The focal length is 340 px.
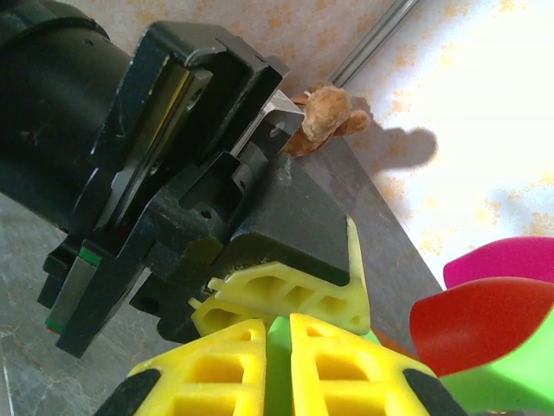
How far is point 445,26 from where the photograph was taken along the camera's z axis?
0.664 metres

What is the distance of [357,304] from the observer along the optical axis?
103 millimetres

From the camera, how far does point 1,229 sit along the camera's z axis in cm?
30.2

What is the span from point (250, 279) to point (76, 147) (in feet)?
0.176

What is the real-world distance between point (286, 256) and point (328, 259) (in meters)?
0.013

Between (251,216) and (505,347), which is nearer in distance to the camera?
(251,216)

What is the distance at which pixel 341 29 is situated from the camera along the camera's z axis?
2.276 feet

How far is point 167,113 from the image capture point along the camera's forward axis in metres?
0.070

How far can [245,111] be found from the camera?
10.4 cm

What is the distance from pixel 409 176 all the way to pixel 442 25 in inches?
12.05

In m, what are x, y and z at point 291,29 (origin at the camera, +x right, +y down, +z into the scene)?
(0.020, -0.328, 0.631)

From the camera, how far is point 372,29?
72.9cm

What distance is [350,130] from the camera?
2.087 feet

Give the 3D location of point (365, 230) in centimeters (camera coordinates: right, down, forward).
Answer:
(16.6, 5.0, 66.0)

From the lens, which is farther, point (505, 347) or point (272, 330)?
point (505, 347)

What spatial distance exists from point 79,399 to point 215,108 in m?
0.292

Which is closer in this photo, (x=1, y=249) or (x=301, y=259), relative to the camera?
(x=301, y=259)
